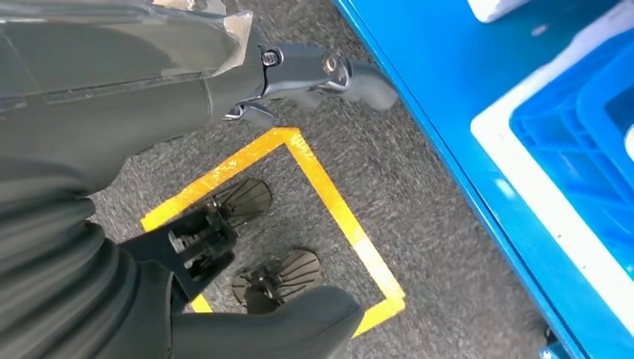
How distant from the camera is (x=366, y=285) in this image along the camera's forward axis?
0.719m

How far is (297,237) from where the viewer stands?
714mm

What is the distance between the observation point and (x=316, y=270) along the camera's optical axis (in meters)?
0.701

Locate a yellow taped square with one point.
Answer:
(314,194)

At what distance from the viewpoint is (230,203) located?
719 mm

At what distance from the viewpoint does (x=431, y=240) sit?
25.97 inches

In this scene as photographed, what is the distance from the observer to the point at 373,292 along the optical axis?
720 mm

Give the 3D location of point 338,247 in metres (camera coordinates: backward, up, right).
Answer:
(-0.707, -0.142, 0.046)

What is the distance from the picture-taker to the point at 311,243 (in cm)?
71.3

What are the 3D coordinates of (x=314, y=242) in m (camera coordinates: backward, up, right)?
(-0.711, -0.133, -0.006)

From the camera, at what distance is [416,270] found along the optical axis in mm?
675
